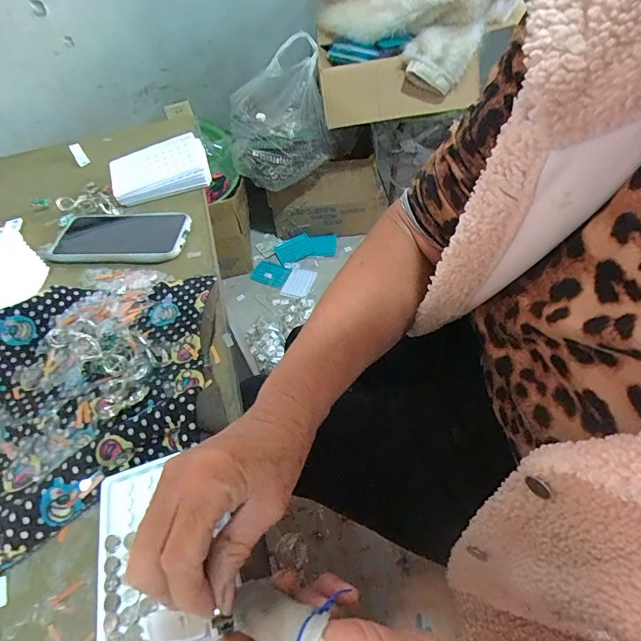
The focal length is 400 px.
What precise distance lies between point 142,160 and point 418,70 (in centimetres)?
72.3

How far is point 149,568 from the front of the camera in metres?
0.199

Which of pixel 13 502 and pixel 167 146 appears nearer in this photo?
pixel 13 502

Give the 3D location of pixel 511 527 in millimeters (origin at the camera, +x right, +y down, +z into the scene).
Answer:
(130, 140, 273)

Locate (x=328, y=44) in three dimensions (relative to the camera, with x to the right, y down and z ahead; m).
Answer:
(0.023, -0.809, 1.178)

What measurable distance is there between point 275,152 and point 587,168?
114.9 centimetres

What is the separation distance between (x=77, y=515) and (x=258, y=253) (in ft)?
4.195

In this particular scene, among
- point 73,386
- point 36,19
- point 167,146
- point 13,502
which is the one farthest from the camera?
point 36,19

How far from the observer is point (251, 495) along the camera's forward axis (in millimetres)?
220

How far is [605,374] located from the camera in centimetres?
21.4

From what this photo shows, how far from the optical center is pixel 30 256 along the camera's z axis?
18.89 inches

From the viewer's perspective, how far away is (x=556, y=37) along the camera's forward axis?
0.558ft

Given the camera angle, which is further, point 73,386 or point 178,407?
point 73,386

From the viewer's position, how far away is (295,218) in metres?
1.465

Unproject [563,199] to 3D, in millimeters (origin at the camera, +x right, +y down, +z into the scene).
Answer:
(119, -59, 196)

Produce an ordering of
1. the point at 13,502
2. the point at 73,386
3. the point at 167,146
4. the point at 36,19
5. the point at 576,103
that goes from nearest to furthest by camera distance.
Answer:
the point at 576,103, the point at 13,502, the point at 73,386, the point at 167,146, the point at 36,19

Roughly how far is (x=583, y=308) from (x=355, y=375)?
0.154 m

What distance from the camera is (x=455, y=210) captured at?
28.9 cm

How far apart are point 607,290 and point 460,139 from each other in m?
0.143

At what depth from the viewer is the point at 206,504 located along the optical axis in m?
0.200

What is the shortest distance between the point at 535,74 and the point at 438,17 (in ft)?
3.304

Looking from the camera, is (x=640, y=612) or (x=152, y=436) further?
(x=152, y=436)

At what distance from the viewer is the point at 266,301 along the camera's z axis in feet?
4.494
